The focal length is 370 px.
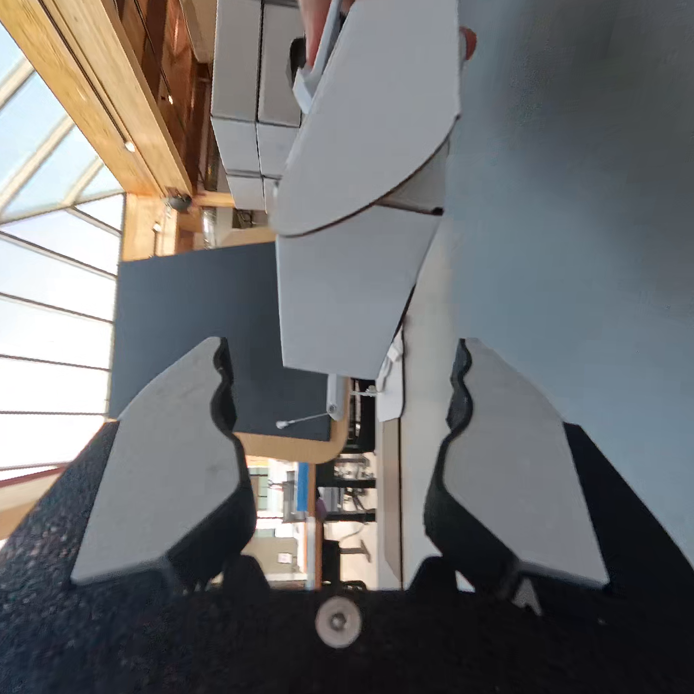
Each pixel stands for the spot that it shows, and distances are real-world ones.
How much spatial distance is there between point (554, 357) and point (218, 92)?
47.9 centimetres

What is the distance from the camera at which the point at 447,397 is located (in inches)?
14.96

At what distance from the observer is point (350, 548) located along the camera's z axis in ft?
14.185

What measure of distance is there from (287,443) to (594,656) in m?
0.492

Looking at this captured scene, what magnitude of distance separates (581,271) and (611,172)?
0.159 feet

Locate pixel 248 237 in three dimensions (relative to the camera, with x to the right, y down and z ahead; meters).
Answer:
(-0.153, -0.165, 0.582)

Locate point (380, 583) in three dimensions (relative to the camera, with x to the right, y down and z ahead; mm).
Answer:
(57, 415, 623)

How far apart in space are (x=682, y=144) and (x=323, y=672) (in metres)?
0.219

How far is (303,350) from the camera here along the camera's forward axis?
17.9cm

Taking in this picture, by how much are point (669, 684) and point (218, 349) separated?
4.47 inches

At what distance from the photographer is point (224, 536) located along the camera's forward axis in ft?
0.219

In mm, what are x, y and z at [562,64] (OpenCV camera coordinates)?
(131, -170, 240)

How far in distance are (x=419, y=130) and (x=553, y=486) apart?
0.096 m

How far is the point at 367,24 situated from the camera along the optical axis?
160mm

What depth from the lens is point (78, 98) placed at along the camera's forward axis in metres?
4.950

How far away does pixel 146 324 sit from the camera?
0.639 m

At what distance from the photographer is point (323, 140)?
0.399 ft

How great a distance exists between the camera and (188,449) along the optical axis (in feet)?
0.255
